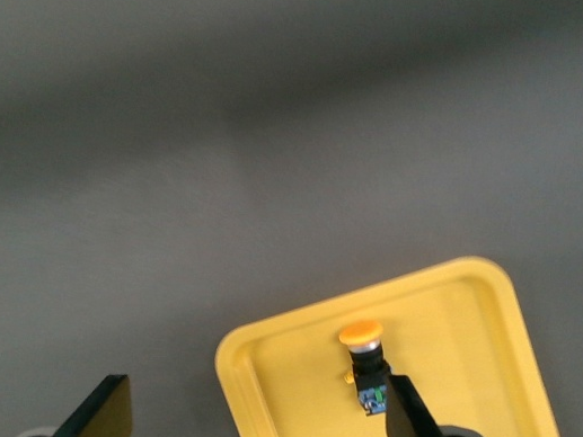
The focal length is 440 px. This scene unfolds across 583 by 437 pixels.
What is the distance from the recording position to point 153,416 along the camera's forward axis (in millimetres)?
426

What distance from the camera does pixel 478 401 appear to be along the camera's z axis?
396 mm

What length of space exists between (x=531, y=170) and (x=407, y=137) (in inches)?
4.32

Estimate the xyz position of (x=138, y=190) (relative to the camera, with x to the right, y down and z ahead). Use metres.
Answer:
(-0.146, -0.026, 0.412)

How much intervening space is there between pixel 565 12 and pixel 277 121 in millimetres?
255

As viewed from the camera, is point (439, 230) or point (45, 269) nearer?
point (439, 230)

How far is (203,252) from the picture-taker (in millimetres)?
410

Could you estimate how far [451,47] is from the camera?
38.2 cm

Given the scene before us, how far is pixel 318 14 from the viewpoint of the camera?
389 millimetres

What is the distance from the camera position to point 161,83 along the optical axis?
404 millimetres

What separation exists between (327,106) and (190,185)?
14.5cm

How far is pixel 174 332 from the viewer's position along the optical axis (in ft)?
1.372

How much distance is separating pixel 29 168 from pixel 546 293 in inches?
19.55

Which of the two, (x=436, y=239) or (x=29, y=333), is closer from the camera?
(x=436, y=239)

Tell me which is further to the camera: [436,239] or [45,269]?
[45,269]

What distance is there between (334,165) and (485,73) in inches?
5.87

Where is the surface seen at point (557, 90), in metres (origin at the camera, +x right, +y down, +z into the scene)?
(0.225, -0.108, 0.378)

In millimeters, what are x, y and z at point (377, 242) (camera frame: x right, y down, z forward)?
(77, 22, 397)

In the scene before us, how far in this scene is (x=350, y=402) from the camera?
0.406 metres

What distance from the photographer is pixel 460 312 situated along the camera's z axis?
15.45 inches

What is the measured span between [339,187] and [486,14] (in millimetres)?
190
